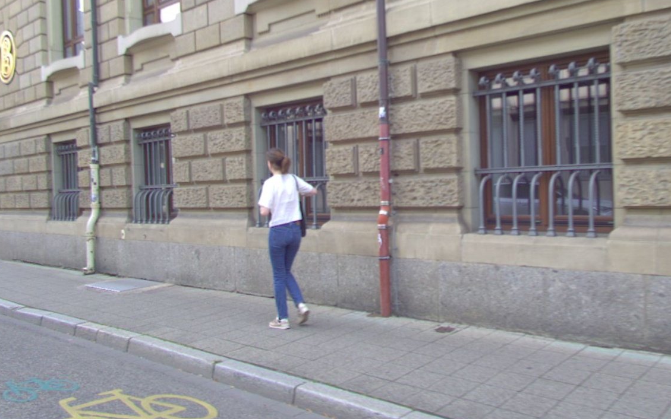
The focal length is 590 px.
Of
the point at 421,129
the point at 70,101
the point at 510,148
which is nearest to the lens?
the point at 510,148

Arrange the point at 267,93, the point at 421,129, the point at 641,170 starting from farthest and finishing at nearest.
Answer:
the point at 267,93, the point at 421,129, the point at 641,170

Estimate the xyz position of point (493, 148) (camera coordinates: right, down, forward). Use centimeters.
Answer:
(163, -61, 597)

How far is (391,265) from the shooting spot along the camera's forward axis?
250 inches

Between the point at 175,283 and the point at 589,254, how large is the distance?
6682 millimetres

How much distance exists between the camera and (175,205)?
10533mm

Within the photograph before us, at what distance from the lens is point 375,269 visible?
21.6 ft

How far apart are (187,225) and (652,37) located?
273 inches

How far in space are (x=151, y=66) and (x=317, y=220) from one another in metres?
5.68

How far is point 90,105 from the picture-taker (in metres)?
11.5

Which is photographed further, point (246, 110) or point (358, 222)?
point (246, 110)

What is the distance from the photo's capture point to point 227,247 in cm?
851

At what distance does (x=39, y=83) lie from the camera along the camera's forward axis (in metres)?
13.6

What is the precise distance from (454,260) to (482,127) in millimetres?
1364

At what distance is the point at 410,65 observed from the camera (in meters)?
6.21

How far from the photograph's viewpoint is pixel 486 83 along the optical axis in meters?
5.94

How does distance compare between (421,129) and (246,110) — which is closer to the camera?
(421,129)

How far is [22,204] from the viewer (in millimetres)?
14324

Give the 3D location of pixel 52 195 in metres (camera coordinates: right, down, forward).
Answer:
(-6.00, -0.29, 13.32)

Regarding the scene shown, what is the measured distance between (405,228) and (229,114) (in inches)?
138

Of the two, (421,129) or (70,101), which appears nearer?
(421,129)

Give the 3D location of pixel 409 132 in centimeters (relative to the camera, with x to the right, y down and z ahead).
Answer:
(80, -81, 633)

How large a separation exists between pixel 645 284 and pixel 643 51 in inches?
71.3
